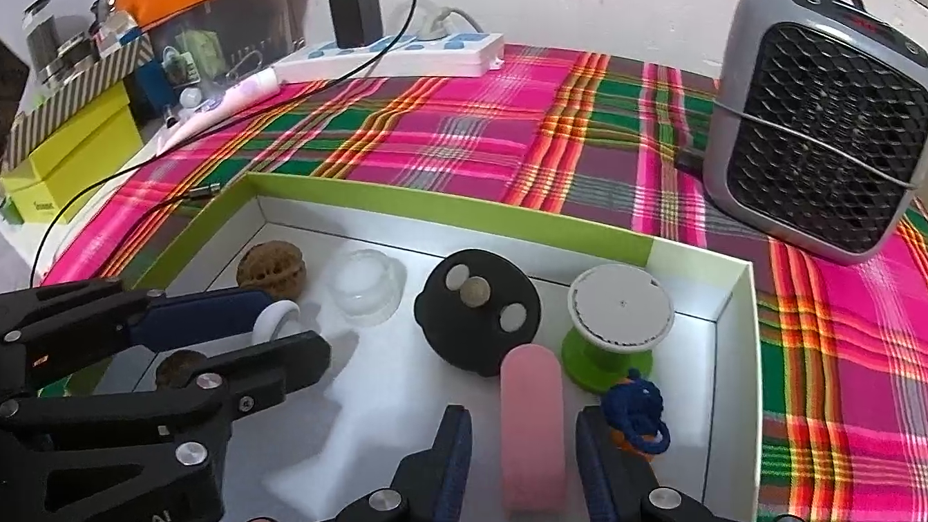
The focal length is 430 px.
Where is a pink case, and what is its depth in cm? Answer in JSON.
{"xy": [531, 395], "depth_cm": 11.7}
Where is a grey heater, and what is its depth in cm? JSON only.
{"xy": [831, 105], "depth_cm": 13.3}
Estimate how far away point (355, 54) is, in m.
0.338
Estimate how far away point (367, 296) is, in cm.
15.2
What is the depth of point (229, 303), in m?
0.130
